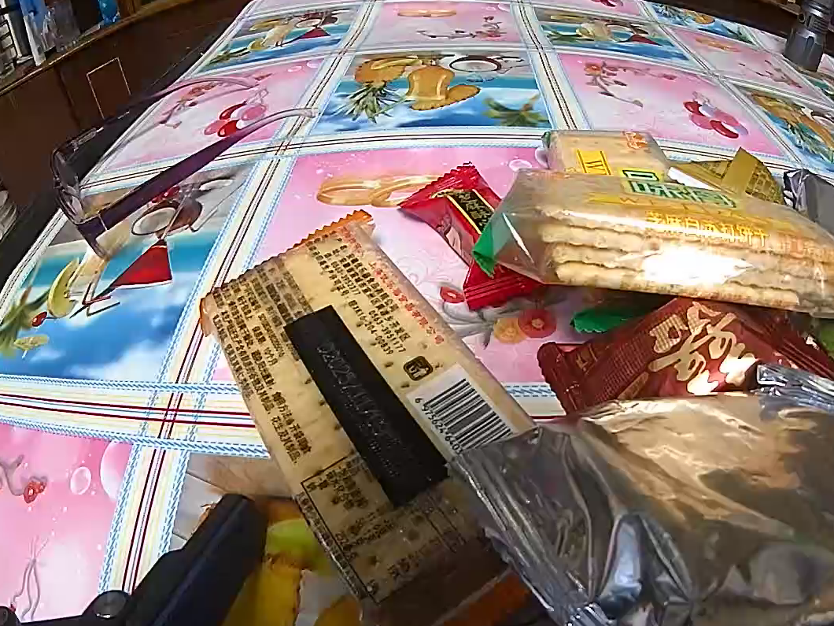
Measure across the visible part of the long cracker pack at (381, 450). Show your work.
True size ≈ 5.3 cm
Opposite edges: (292, 492), (505, 392)
Apparent size = √((505 - 292)² + (492 - 392)²) = 235 px
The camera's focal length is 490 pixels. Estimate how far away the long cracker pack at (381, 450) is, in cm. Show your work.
Distance from the camera = focal length · true size / apparent size = 490 · 5.3 / 235 = 11.1 cm
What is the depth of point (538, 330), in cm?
14.9
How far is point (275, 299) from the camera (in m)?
0.130
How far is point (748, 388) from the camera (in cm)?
9.8
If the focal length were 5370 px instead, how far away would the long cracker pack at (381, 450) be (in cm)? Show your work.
Distance from the camera = focal length · true size / apparent size = 5370 · 5.3 / 235 = 121.1 cm
